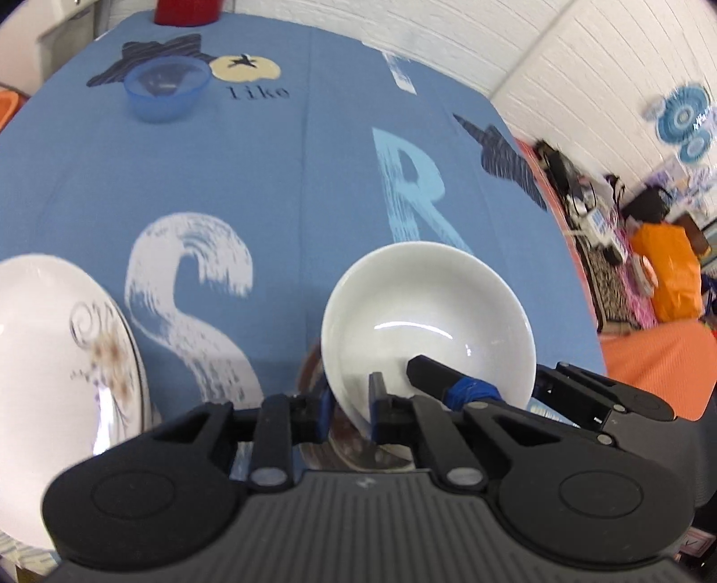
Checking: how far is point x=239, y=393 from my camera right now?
approx. 20.9 cm
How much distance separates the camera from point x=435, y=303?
approx. 18.6 cm
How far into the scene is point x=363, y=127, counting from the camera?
approx. 40.1 cm
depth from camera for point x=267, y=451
approx. 6.7 cm
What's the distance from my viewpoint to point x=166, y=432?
approx. 7.1 cm
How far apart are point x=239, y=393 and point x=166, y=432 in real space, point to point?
approx. 14.6 cm
